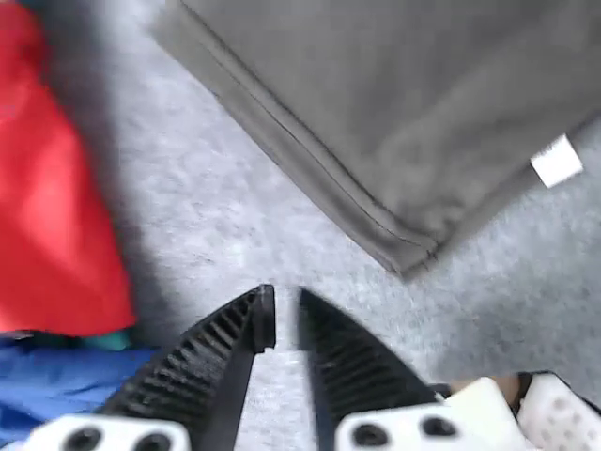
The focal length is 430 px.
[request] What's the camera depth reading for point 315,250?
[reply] About 213 millimetres.
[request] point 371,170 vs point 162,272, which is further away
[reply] Point 162,272.
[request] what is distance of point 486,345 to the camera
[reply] About 210 millimetres.
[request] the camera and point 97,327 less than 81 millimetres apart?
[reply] No.
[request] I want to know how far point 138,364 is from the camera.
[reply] About 201 millimetres.
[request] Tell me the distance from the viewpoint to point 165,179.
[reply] About 216 millimetres.
